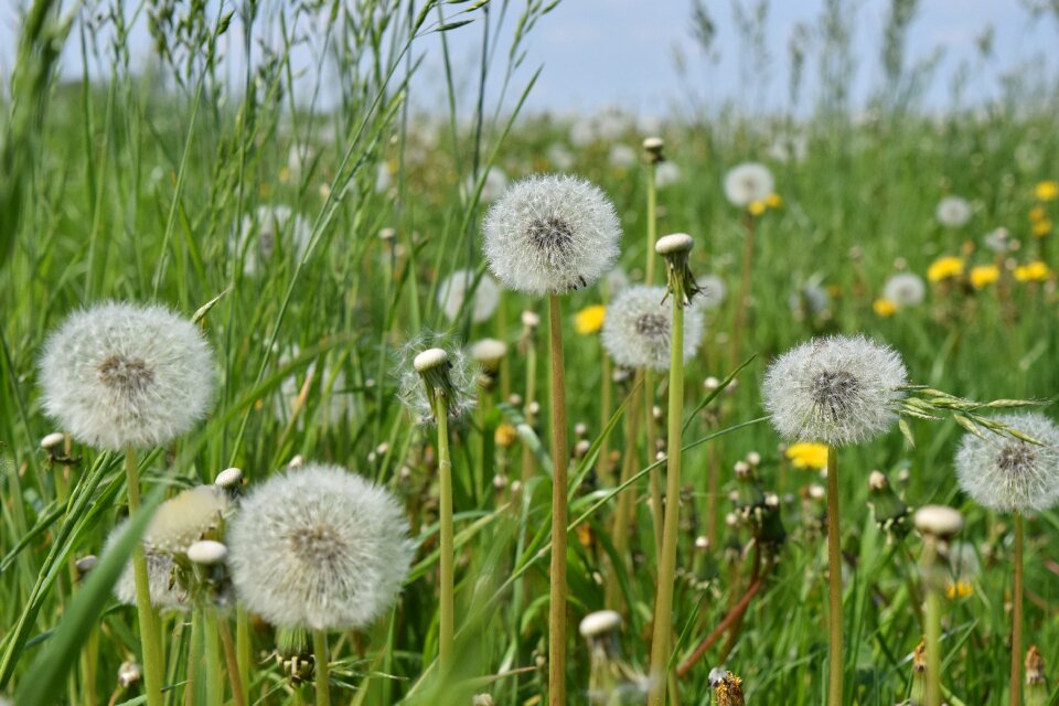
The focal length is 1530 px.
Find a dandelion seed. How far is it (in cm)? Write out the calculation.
Position in the image: (319, 549)
Edges: (228, 549), (412, 549)
Size in pixels = 412 − 228 = 184 px
True size ≈ 4.7 cm
Distance = focal length × true size ÷ size in pixels = 1530 × 4.7 ÷ 184 = 39.1 cm
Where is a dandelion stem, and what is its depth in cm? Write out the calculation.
Position in the image: (446, 538)
Edges: (444, 395), (446, 673)
Size in pixels = √((446 − 444)² + (673 − 395)²) = 278 px
True size ≈ 7.5 cm
Distance = focal length × true size ÷ size in pixels = 1530 × 7.5 ÷ 278 = 41.3 cm
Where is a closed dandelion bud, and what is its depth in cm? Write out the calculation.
Position in the image: (887, 506)
Edges: (872, 471), (901, 538)
Size in pixels = √((901 − 872)² + (538 − 471)²) = 73 px
True size ≈ 2.6 cm
Distance = focal length × true size ÷ size in pixels = 1530 × 2.6 ÷ 73 = 54.5 cm
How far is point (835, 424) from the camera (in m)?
0.46
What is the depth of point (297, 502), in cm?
39.8
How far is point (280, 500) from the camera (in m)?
0.40
